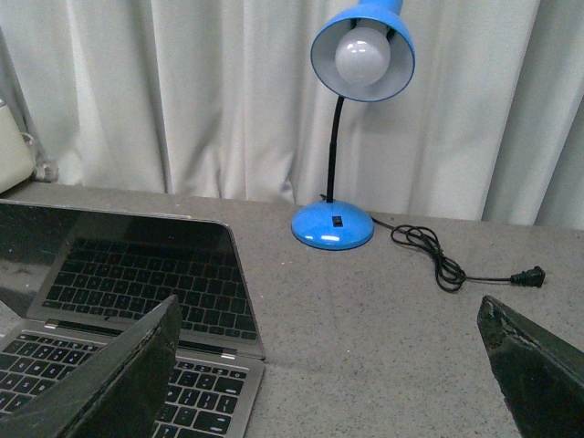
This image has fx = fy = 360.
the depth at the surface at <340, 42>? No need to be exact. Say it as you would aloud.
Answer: Three hundred ninety-four millimetres.
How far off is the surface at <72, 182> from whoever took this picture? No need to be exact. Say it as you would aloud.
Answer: Eight hundred fourteen millimetres.
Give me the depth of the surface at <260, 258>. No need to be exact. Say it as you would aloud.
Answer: Five hundred fifty-seven millimetres.
